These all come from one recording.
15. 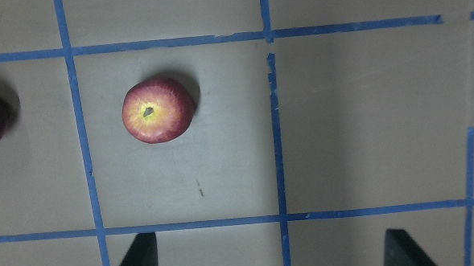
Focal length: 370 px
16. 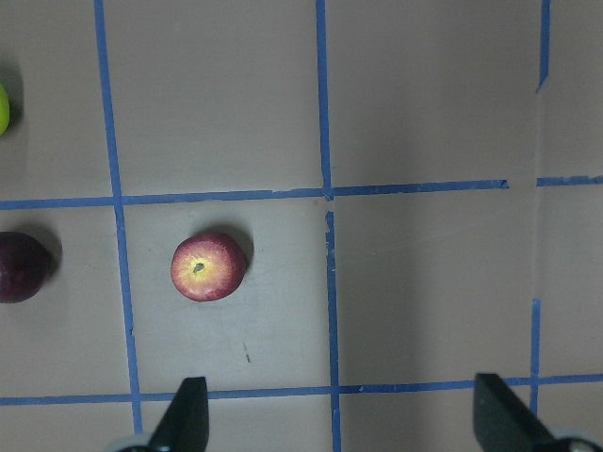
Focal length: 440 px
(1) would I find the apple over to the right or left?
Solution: left
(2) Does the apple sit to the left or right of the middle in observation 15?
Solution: left
